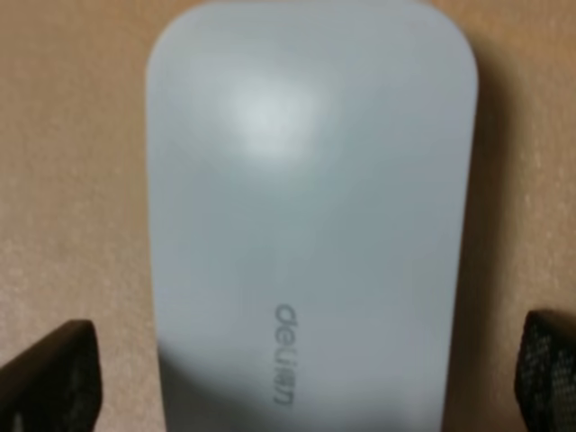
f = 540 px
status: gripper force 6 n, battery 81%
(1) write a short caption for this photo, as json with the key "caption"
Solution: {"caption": "a pale grey rounded rectangular object on a brown surface"}
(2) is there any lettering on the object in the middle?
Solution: yes, there is
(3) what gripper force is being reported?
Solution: the gripper force is 6 n.
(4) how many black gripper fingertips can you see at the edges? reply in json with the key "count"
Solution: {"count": 2}
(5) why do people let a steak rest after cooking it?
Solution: resting helps the meat hold on to its juices when you cut it.
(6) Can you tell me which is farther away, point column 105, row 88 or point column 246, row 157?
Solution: Point column 105, row 88
